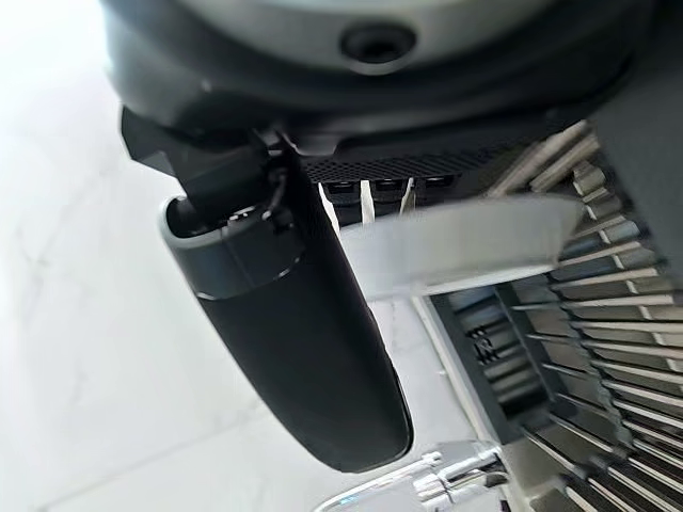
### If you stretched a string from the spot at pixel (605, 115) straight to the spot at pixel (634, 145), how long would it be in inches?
0.4in

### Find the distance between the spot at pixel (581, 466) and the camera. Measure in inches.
11.2in

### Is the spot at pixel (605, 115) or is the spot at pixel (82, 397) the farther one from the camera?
The spot at pixel (82, 397)

